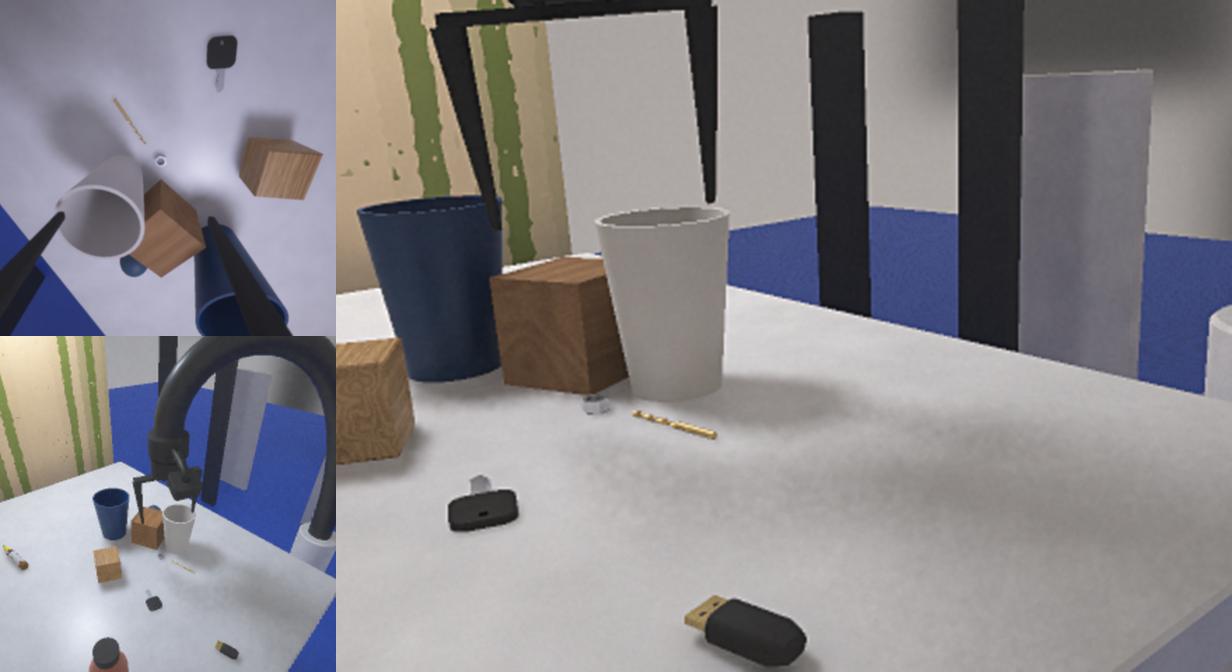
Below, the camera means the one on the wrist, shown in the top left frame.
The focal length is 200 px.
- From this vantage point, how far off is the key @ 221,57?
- 19.2 cm
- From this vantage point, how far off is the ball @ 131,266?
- 24.8 cm
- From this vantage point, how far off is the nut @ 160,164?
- 23.3 cm
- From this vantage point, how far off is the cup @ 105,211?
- 20.9 cm
